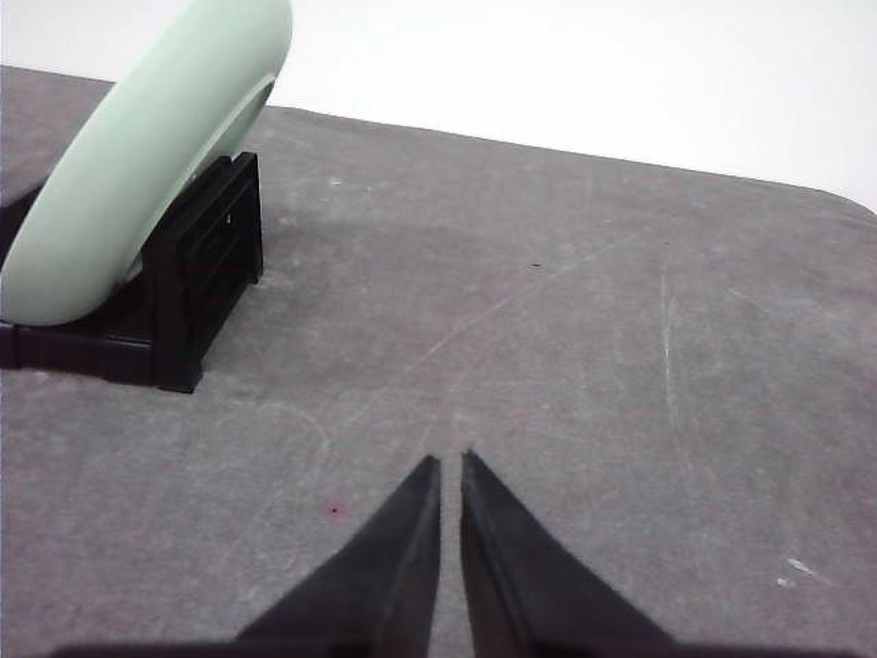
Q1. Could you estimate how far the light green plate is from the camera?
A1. Around 21.9 centimetres

